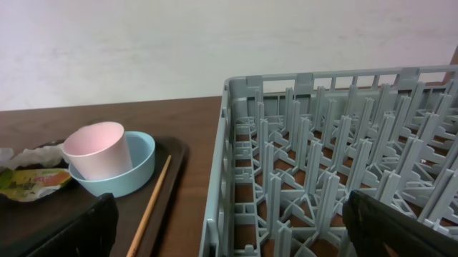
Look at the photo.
Question: how far is the snack wrapper at (32, 180) off the gripper centerline, left or right?
[A] 292 mm right
[B] 292 mm left
Answer: [B] 292 mm left

Question: How far is the tissue at (21, 157) from where the fingertips are?
[A] 443 mm
[B] 1202 mm
[C] 730 mm
Answer: [A] 443 mm

Question: would 110 mm of forward travel leave the gripper short of the snack wrapper at (32, 180)
[A] Yes
[B] No
Answer: [A] Yes

